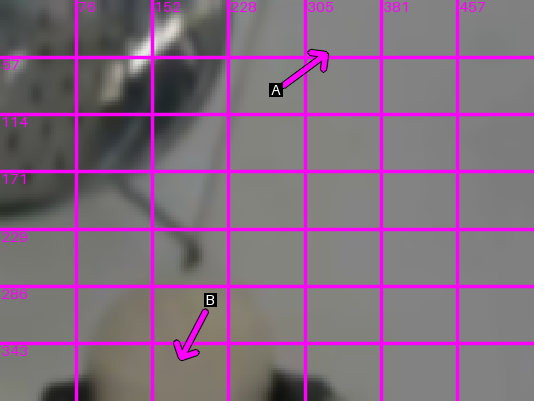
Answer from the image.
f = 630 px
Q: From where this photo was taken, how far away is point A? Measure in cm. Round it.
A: 65 centimeters
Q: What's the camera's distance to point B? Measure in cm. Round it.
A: 23 centimeters
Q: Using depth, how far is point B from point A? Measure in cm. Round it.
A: 47 centimeters
